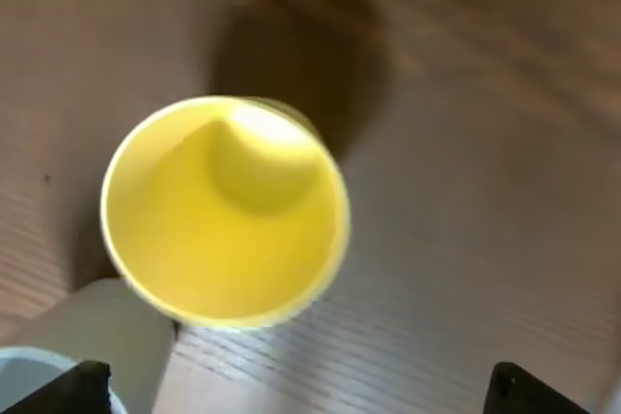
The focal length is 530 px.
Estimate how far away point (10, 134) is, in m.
0.25
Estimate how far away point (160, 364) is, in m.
0.24
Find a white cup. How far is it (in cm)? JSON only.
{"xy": [102, 326], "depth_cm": 21.6}
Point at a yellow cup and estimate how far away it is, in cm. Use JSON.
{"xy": [227, 211], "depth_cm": 23.9}
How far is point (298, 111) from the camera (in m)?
0.23
